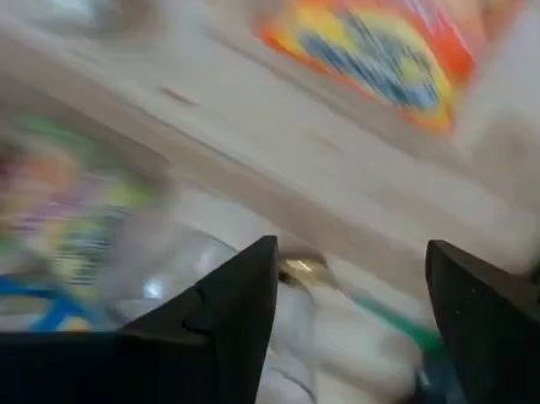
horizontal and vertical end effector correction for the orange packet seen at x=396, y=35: 3.8 centimetres to the right and 5.9 centimetres up
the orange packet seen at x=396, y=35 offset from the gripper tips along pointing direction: 16.8 centimetres
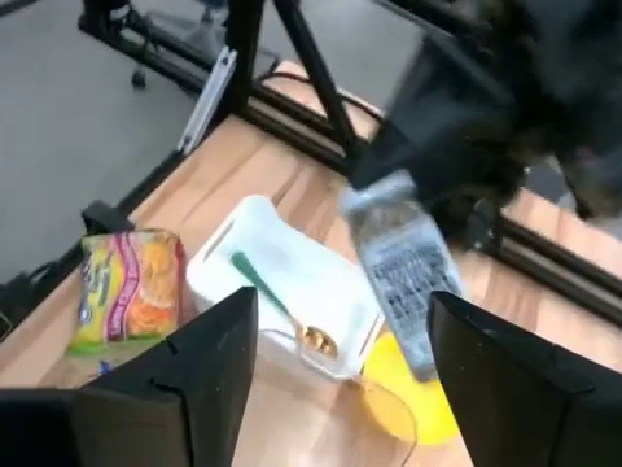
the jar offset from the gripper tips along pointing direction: 9.1 centimetres
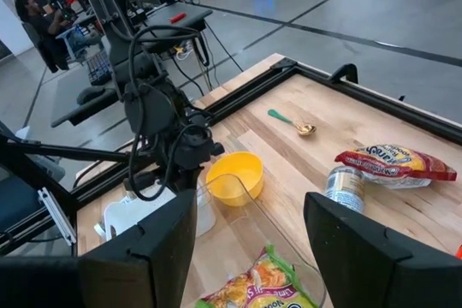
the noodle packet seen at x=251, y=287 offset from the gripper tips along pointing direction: 19.3 centimetres
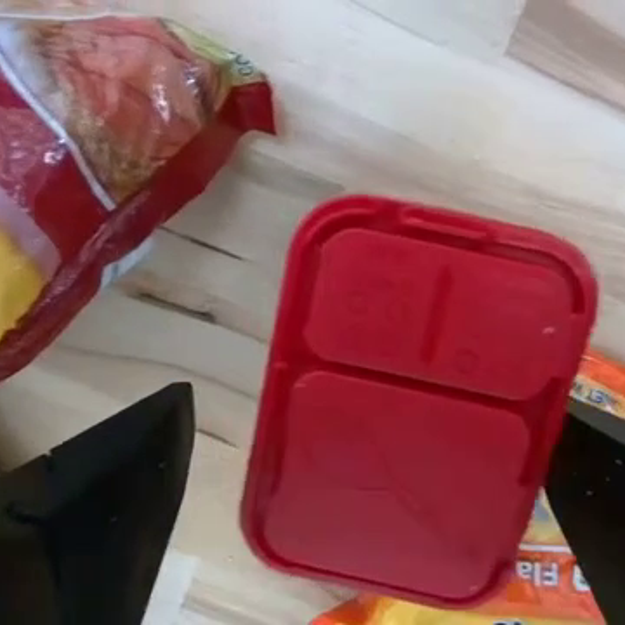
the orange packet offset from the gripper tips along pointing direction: 2.0 centimetres
